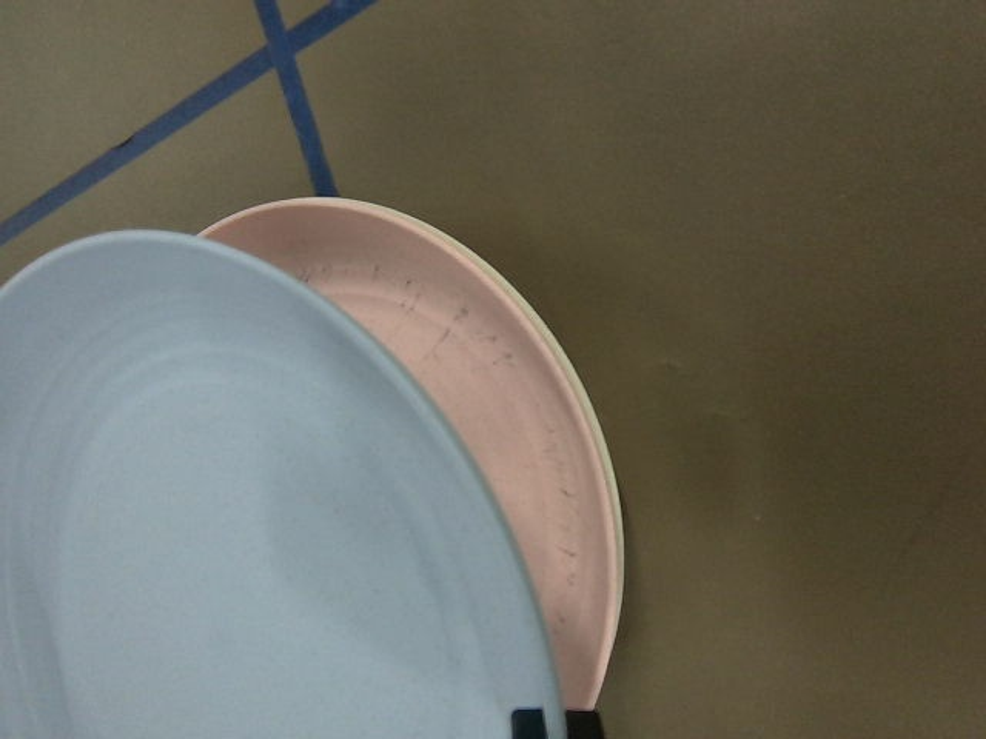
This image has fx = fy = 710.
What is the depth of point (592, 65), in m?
0.231
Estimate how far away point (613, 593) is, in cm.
21.0
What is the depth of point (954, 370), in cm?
19.9
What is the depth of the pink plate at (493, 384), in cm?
22.8
